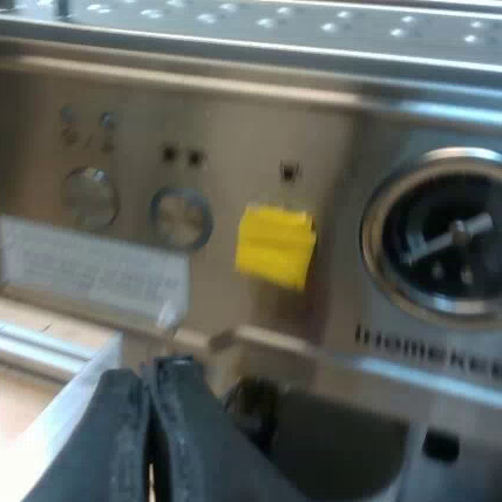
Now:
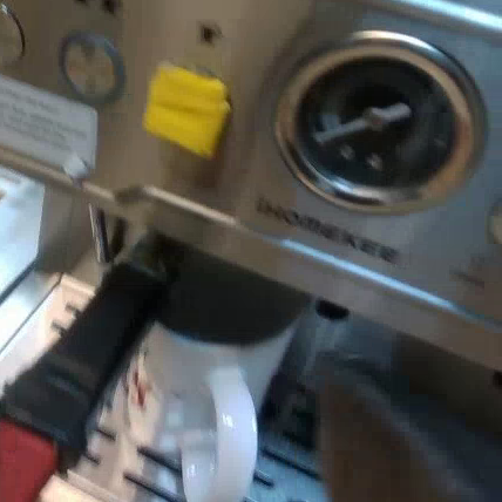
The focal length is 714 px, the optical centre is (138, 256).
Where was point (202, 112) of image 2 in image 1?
[290, 244]
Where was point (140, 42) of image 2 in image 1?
[225, 190]
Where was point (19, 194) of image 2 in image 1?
[88, 371]
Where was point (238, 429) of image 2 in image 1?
out of view
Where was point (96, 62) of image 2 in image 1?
[186, 213]
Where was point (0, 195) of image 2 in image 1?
[70, 375]
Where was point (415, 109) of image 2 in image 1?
[497, 219]
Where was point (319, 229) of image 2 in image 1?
[423, 352]
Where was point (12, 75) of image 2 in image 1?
[106, 235]
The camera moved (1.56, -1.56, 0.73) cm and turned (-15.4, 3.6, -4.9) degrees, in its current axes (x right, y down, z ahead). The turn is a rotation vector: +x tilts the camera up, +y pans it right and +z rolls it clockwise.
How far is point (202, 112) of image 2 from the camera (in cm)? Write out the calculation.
Match in image 1: (290, 244)
Lens distortion: small
With the camera's turn undone = (290, 244) rotated by (15.4, -3.6, 4.9) degrees = (257, 60)
Shift in x = 257 − 202 = 55 px
Pixels from centre = 257 − 138 = 119 px
Depth = (focal length × move right − pixels from centre × move ahead) / shift = (714 × 1.56 − 119 × 0.73) / 55 = (1113.84 − 86.87) / 55 = 1026.97 / 55 = 18.7 cm
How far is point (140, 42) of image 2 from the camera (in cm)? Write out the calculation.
Match in image 1: (225, 190)
Lens distortion: small
With the camera's turn undone = (225, 190) rotated by (15.4, -3.6, 4.9) degrees = (198, -6)
Shift in x = 198 − 140 = 58 px
Pixels from centre = 198 − 138 = 60 px
Depth = (focal length × move right − pixels from centre × move ahead) / shift = (714 × 1.56 − 60 × 0.73) / 58 = (1113.84 − 43.8) / 58 = 1070.04 / 58 = 18.4 cm
